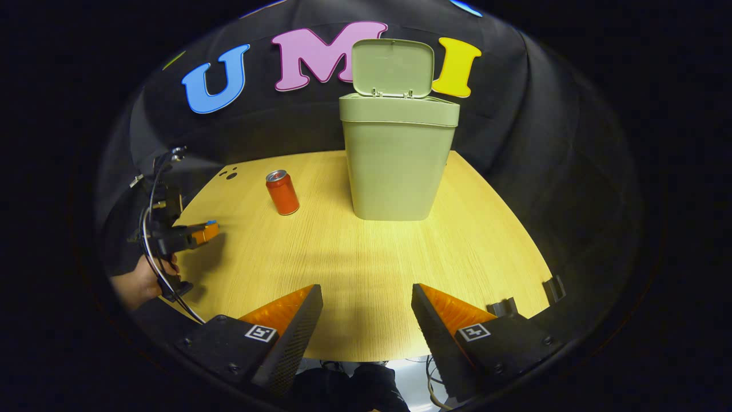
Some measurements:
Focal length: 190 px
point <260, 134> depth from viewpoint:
575 mm.
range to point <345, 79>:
417 mm.
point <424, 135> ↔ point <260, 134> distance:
632 mm.
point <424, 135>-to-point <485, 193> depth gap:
222 mm.
